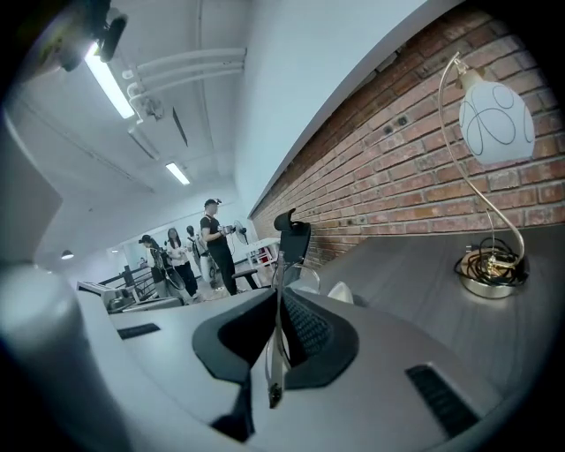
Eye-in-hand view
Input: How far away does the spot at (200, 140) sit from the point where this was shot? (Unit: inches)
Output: 95.9 inches, roughly.
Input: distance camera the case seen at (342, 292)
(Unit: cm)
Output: I'd say 26.7 centimeters.
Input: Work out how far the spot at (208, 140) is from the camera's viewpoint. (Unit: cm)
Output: I'd estimate 253.3 centimeters.
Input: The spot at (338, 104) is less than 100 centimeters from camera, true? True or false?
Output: True.
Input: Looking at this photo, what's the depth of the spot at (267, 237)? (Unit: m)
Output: The spot at (267, 237) sits about 3.090 meters away.
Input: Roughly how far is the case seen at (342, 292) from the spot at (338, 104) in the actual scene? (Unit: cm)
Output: About 77.9 centimeters apart.
